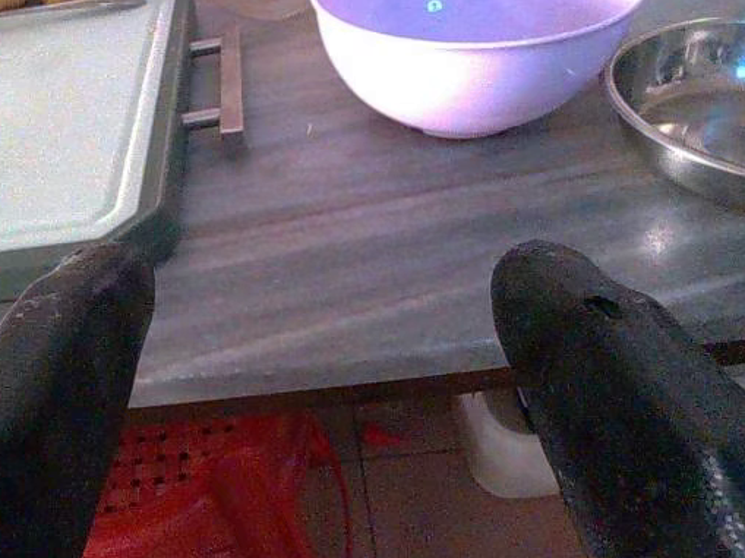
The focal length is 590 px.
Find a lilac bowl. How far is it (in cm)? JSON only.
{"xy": [534, 9], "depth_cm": 28.9}
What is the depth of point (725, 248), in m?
0.210
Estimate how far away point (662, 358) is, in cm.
6.7
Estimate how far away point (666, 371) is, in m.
0.065
